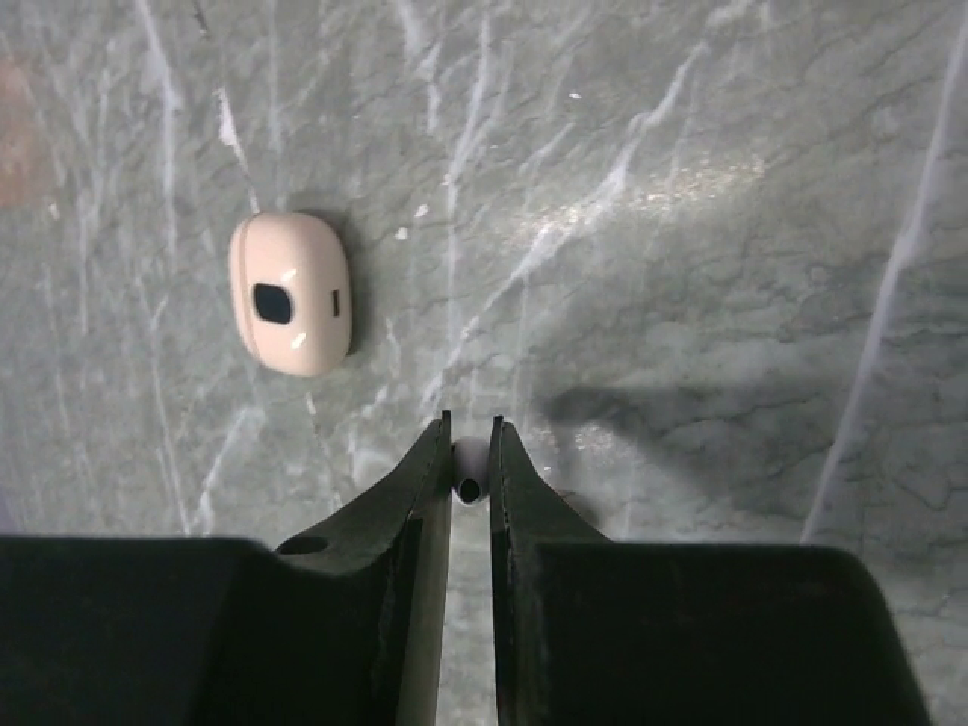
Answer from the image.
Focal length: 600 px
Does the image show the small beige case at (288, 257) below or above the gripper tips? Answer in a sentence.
In the image, the small beige case at (288, 257) is above the gripper tips.
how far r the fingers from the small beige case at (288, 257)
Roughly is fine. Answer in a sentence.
The fingertips are 81 millimeters from the small beige case.
